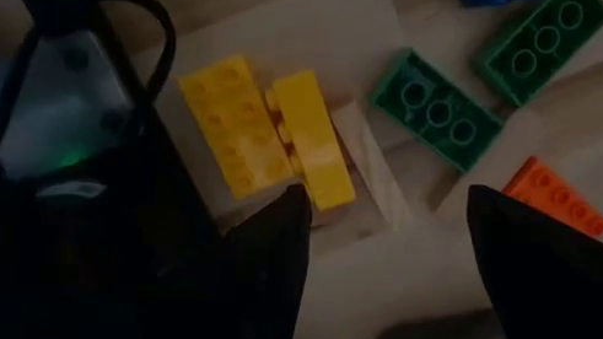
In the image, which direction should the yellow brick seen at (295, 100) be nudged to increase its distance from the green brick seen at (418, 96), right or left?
left
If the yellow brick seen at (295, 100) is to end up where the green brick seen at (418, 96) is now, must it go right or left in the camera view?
right
